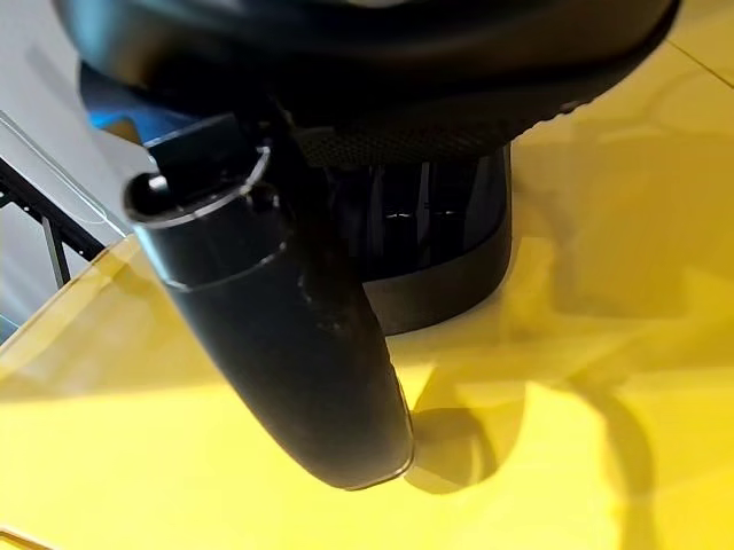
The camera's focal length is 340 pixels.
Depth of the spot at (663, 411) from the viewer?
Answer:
around 110 mm
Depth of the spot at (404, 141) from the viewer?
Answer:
around 61 mm
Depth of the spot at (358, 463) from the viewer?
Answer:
around 73 mm
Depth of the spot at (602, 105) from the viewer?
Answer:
around 207 mm
